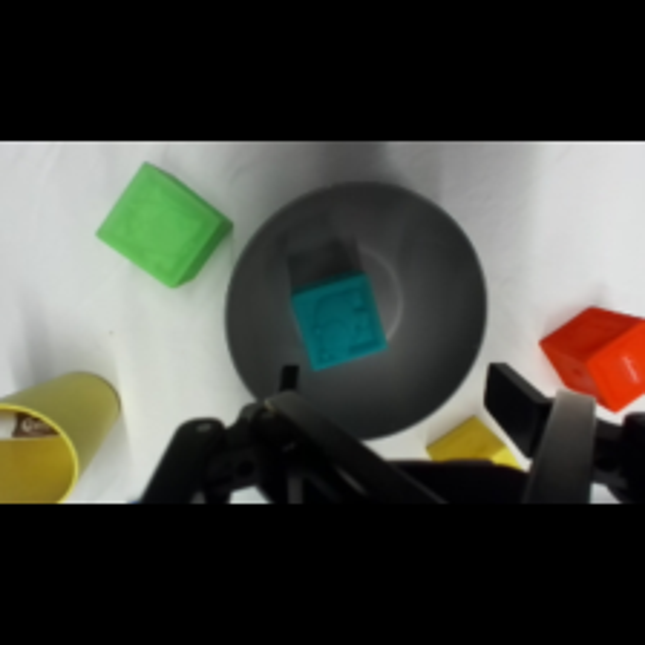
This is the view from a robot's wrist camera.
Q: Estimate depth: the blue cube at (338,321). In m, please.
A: It's about 0.244 meters away.
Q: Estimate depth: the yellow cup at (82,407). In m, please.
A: It's about 0.242 meters away.
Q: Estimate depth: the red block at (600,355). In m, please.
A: It's about 0.267 meters away.
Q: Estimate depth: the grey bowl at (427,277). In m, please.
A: It's about 0.273 meters away.
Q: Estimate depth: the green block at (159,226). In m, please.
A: It's about 0.211 meters away.
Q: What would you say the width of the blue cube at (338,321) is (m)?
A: 0.053 meters wide.
